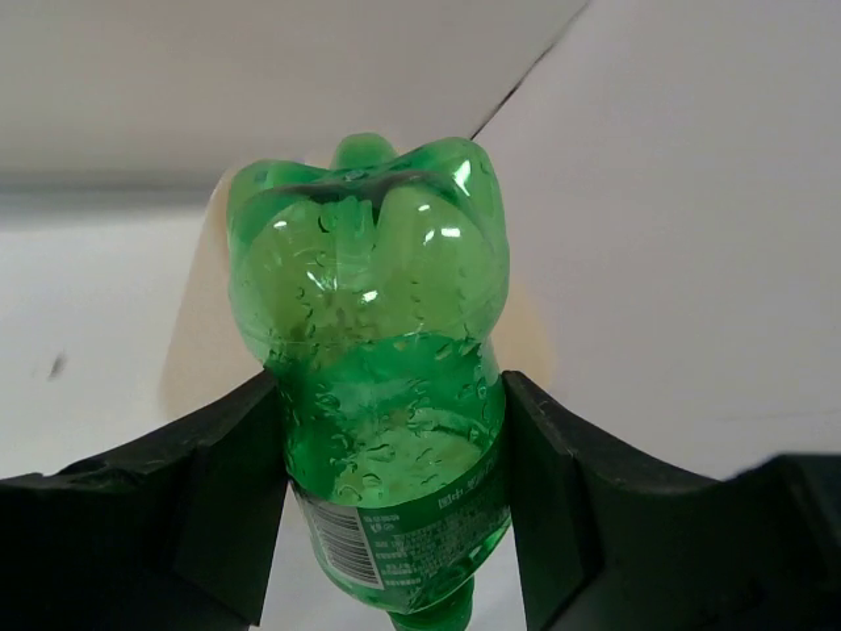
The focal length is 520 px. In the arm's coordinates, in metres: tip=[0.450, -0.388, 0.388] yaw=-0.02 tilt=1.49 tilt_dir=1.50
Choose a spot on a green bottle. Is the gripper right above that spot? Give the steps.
Green bottle: pixel (369, 259)
Spot straight below the gripper: (162, 556)
Error right in the picture: about -0.032 m (measured in the arm's xy plane; from this camera angle, the point appears right of the landing spot)
Error up in the picture: about -0.001 m
Picture right, in the arm's axes = (cos(yaw), sin(yaw)) = (cos(-0.02), sin(-0.02)) = (1.000, -0.020)
Picture up, in the arm's axes = (-sin(yaw), cos(yaw)) = (0.020, 1.000)
Move = error right * picture right + error up * picture up = -0.032 * (1.000, -0.020) + (-0.001) * (0.020, 1.000) = (-0.032, 0.000) m
Target = tip + move = (0.450, -0.388) + (-0.032, 0.000) = (0.418, -0.388) m
Length of the move = sqrt((-0.032)^2 + 0.000^2) = 0.032 m
Lined up (within 0.02 m)? 0.032 >= 0.02, so no
